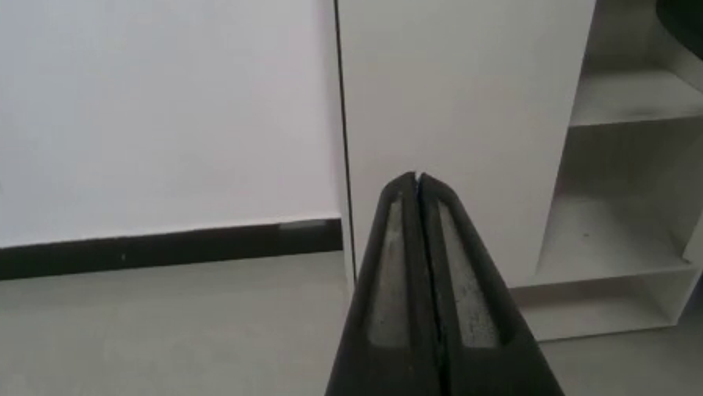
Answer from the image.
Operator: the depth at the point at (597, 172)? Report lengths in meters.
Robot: About 0.788 m from the camera.
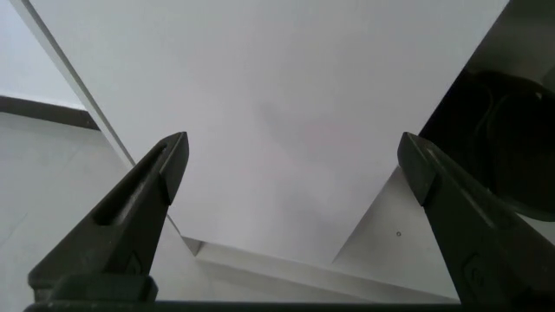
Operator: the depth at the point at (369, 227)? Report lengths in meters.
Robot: About 0.485 m from the camera.
